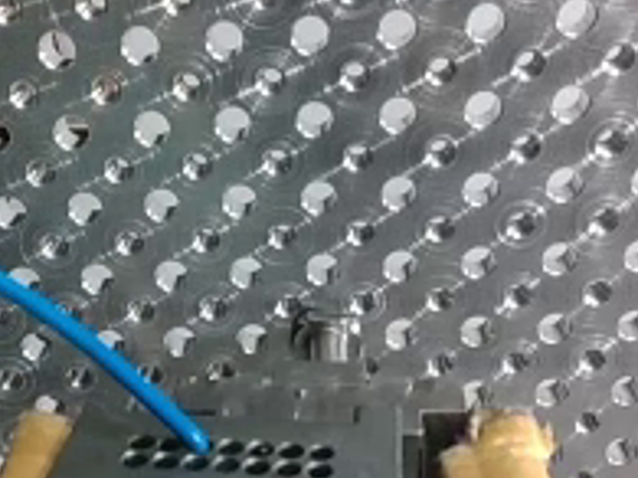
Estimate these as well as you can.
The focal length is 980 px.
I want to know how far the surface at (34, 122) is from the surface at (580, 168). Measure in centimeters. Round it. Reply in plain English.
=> A string stretched from the surface at (34, 122) to the surface at (580, 168) would measure 13 cm.
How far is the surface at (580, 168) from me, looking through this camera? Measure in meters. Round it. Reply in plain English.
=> The camera is separated from the surface at (580, 168) by 0.25 m.
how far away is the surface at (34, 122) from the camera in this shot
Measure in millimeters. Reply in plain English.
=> The estimated depth of the surface at (34, 122) from the camera is 241 mm.
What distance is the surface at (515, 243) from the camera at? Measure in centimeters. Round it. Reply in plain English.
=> From the lens, the surface at (515, 243) is about 26 cm away.
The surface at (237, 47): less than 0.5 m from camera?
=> yes
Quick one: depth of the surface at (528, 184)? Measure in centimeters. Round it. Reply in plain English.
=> Looking through the camera, the surface at (528, 184) is about 25 cm away.
